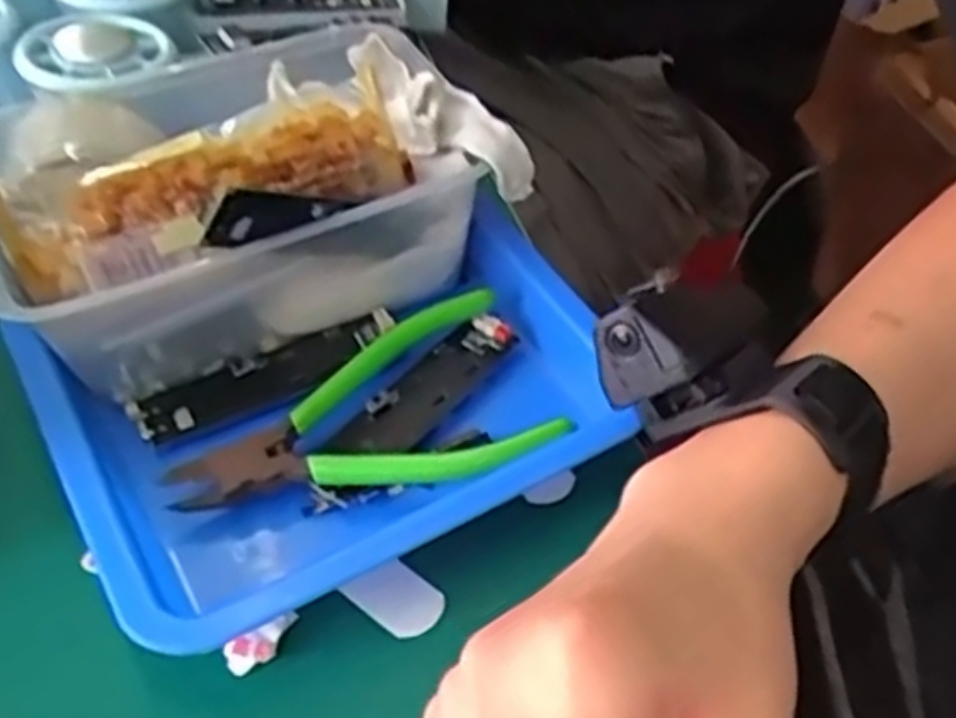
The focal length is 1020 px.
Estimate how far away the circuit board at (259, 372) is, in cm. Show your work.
Opposite edges: (132, 421), (396, 320)
True span: about 9.9 cm
Span in pixels = sqrt((396 - 132)^2 + (421 - 320)^2) = 283 px
Distance from the camera = focal length * true span / span in pixels = 1020 * 9.9 / 283 = 35.7 cm
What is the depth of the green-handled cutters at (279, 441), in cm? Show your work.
Opposite edges: (162, 480), (570, 423)
True span: about 13.5 cm
Span in pixels = sqrt((570 - 162)^2 + (480 - 423)^2) = 412 px
Distance from the camera = focal length * true span / span in pixels = 1020 * 13.5 / 412 = 33.4 cm
